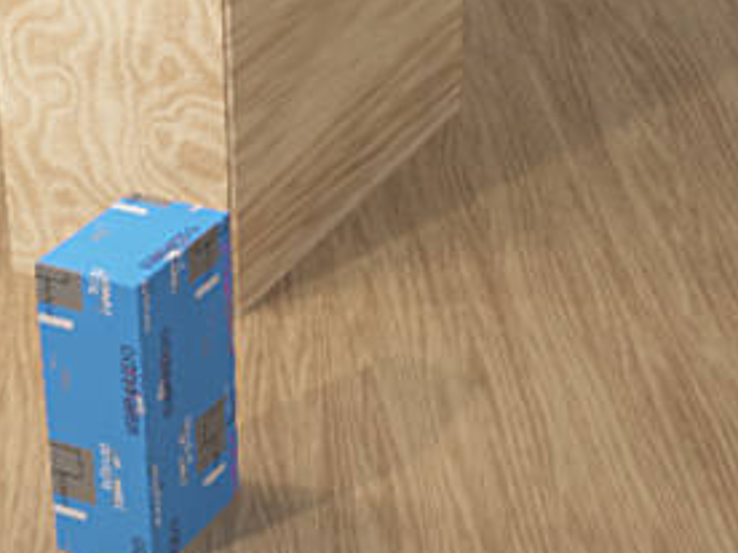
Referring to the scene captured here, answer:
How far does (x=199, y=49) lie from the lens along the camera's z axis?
140.2 cm

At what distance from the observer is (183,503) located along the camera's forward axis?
1.234 m

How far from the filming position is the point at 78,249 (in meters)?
1.174

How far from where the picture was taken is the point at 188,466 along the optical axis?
1231mm

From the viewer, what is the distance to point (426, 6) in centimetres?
168.3

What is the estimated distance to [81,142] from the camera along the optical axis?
1.472 metres

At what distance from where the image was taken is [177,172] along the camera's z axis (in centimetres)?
145.0

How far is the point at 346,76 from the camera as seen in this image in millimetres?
1571

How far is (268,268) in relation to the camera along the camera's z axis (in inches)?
59.56
